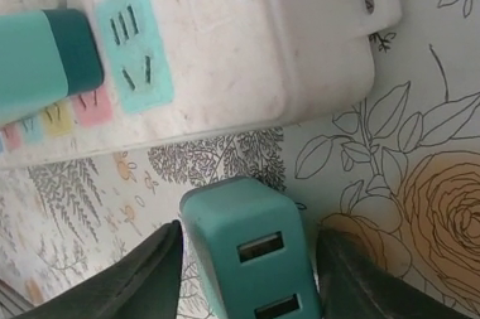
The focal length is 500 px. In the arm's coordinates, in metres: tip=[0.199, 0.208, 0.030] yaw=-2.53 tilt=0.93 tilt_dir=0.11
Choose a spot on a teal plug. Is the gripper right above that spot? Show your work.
Teal plug: pixel (243, 226)
Going straight down, the gripper lands at: (249, 238)
Gap right in the picture: about 0.011 m
Gap up in the picture: about 0.013 m
Picture right, in the arm's axes = (cos(yaw), sin(yaw)) = (cos(-2.53), sin(-2.53)) = (-0.819, -0.574)
Picture up, in the arm's axes = (-sin(yaw), cos(yaw)) = (0.574, -0.819)
Move = gap right * picture right + gap up * picture up = 0.011 * (-0.819, -0.574) + 0.013 * (0.574, -0.819) = (-0.002, -0.017) m
Target = tip + move = (0.199, 0.208) + (-0.002, -0.017) = (0.197, 0.191) m
Length of the move = sqrt((-0.002)^2 + (-0.017)^2) = 0.017 m
Lined up (within 0.02 m)? 0.017 < 0.02, so yes
